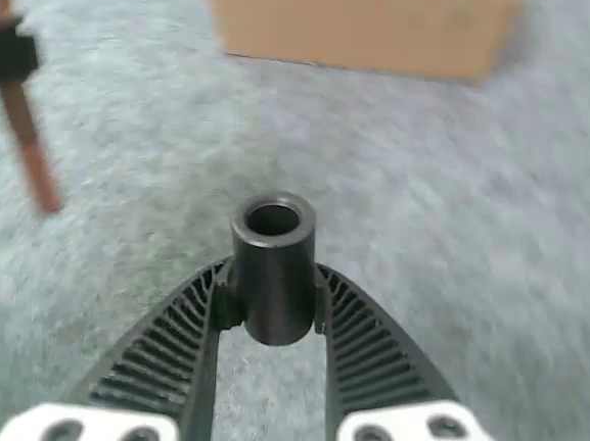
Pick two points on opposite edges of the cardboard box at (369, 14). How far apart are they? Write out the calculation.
Physical size ≈ 18.7 cm
Edge pixels: (214, 14), (513, 14)
Apparent size = 513 − 214 = 299 px
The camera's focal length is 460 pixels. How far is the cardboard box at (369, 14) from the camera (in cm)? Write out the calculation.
Distance from the camera = focal length × physical size ÷ apparent size = 460 × 18.7 ÷ 299 = 28.8 cm
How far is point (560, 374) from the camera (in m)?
0.220
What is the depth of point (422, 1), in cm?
26.9
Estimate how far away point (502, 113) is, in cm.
30.2
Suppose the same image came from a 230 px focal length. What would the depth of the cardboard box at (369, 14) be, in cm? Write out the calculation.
Distance from the camera = focal length × physical size ÷ apparent size = 230 × 18.7 ÷ 299 = 14.4 cm
